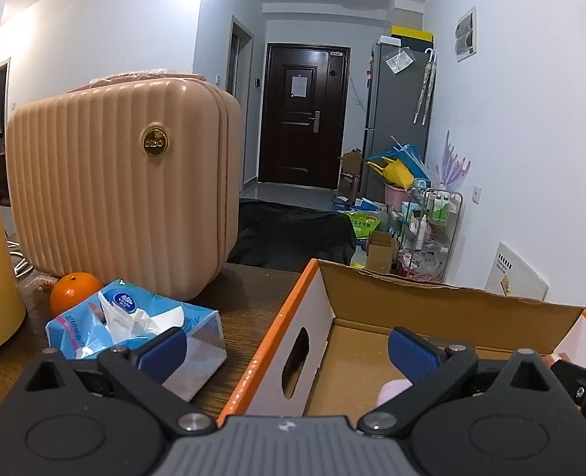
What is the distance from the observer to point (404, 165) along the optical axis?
233.0 cm

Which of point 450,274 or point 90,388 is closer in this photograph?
point 90,388

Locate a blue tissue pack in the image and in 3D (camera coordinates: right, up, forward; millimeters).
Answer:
(133, 329), at (-111, -63, 194)

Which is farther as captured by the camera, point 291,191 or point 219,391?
point 291,191

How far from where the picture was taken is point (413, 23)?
269.6 centimetres

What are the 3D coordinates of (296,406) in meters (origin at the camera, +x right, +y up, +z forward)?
(0.003, -0.116, 0.197)

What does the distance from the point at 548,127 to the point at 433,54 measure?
6.219 feet

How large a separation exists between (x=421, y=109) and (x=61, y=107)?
2799 mm

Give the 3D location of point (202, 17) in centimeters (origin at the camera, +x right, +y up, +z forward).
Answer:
(-74.0, 185.5, 210.8)

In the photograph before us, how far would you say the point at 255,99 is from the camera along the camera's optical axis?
3940 mm

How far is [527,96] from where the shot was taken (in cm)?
96.9

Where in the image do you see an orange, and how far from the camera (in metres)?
(74, 293), 0.246 metres

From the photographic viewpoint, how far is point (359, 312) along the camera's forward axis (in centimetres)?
31.4

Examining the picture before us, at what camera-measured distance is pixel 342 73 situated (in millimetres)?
3977

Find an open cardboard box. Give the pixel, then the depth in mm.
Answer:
(456, 308), 283 mm

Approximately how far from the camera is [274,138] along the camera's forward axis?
4442 mm

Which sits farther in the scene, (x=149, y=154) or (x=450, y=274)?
(x=450, y=274)

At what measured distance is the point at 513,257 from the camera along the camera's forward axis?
1064 millimetres

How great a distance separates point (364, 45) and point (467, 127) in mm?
2851

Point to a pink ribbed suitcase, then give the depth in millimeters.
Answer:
(125, 181), 270 millimeters

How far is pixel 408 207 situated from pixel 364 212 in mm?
520
